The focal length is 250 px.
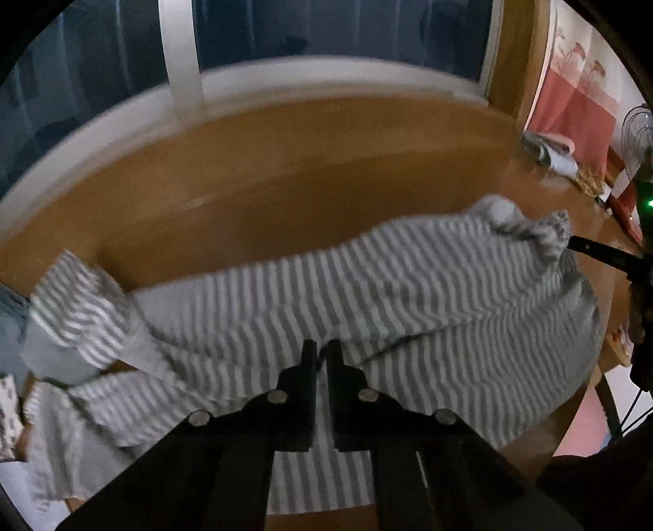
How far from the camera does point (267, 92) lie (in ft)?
1.056

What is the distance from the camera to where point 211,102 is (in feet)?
0.969
